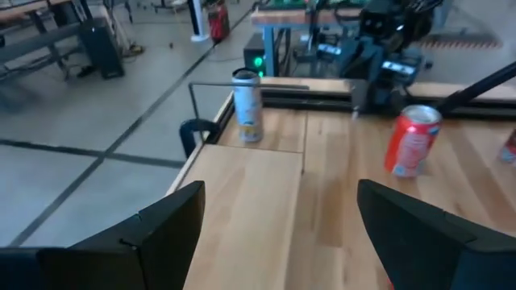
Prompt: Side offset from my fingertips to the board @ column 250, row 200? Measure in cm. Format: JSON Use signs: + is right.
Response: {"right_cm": -2.6}

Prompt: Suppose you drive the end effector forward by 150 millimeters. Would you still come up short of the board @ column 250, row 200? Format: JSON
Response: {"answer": true}

